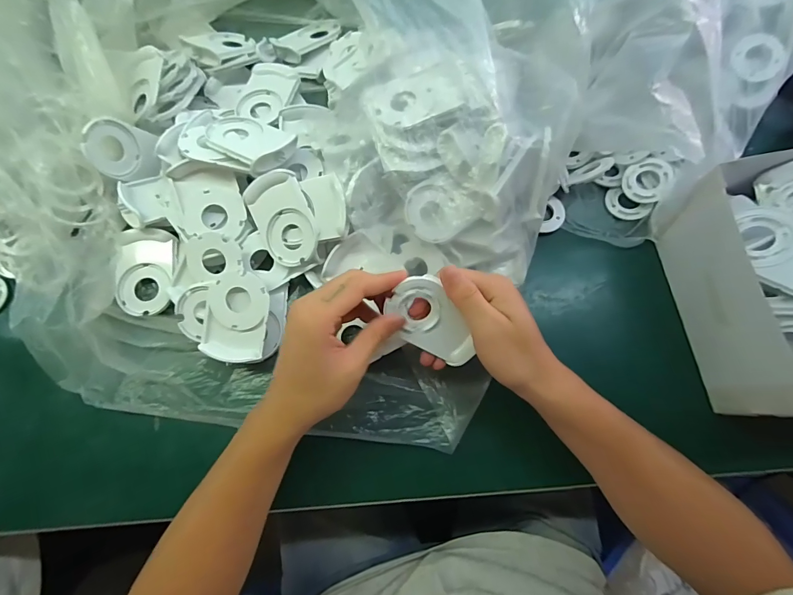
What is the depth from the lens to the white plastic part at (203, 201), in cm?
35.4
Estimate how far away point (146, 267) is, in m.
0.362
